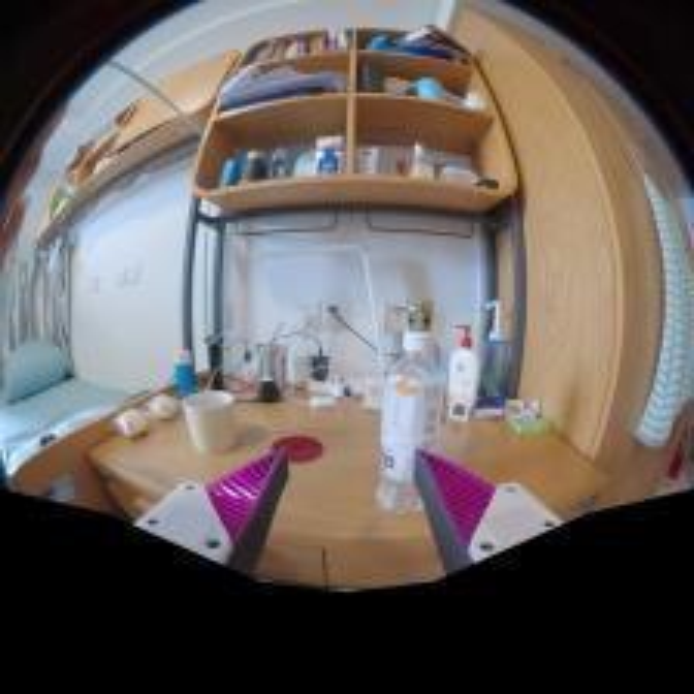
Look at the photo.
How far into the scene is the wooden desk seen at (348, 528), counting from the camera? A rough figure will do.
About 0.29 m
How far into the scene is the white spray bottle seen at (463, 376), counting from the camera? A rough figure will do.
About 0.60 m
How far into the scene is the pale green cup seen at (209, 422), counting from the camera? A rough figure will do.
About 0.43 m
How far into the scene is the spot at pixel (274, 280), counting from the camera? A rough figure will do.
About 0.79 m
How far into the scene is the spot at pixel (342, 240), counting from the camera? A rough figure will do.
About 0.77 m
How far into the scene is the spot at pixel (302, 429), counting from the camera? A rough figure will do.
About 0.60 m
